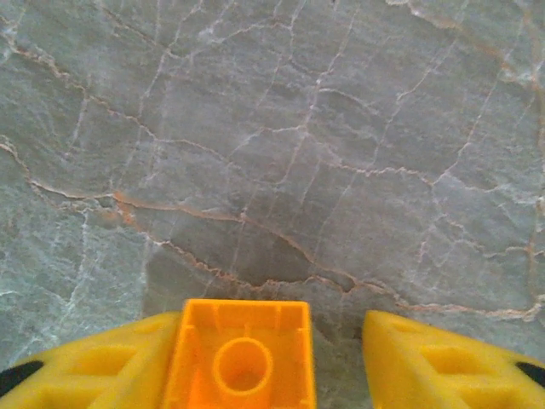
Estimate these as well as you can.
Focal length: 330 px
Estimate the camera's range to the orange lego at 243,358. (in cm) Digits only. 8
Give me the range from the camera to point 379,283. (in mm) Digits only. 95
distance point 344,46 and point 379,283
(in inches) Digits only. 3
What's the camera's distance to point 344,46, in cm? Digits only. 10
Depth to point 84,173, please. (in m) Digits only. 0.10
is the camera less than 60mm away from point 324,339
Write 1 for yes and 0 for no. 0
